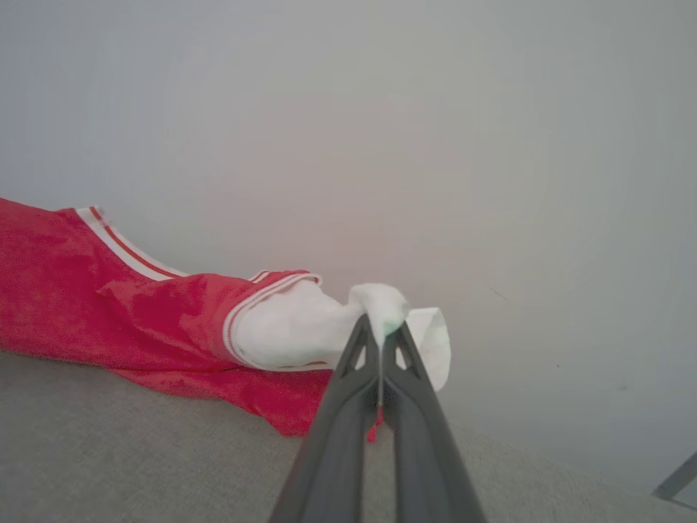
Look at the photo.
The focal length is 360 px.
Question: Distance of the surface at (404, 96) from the lens, in cm? Answer in a sentence.
Answer: Measured from the camera, the surface at (404, 96) is 27.5 cm away.

Question: Need to know if the surface at (631, 142) is further from the camera than the surface at (314, 195). Return a boolean.
Answer: false

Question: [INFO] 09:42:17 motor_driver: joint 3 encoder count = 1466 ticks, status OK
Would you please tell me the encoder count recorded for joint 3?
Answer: 1466 ticks

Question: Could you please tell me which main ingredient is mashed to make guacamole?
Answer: Avocado

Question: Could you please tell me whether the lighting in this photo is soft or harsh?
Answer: The lighting is soft and fairly even, without harsh shadows.

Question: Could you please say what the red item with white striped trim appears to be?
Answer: It appears to be a crumpled garment made of red and white fabric.

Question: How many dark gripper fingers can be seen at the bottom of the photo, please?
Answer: Two dark gripper fingers can be seen.

Question: Can you see whether the garment near (59, 290) or the surface at (117, 444) is farther from the camera? Answer in a sentence.
Answer: From the camera's viewpoint, the farther of the garment near (59, 290) and the surface at (117, 444) is the garment near (59, 290).

